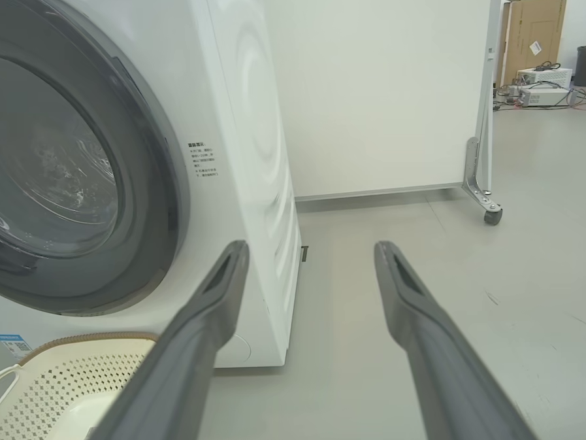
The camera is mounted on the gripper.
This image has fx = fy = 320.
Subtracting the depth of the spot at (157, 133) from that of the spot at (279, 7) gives fifty centimetres.
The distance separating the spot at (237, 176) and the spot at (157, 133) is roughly eleven centimetres.
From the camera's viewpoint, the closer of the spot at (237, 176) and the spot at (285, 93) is the spot at (237, 176).
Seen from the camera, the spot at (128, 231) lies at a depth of forty-six centimetres.
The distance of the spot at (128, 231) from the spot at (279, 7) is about seventy-four centimetres.
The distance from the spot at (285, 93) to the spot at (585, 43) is two hundred ninety-two centimetres.
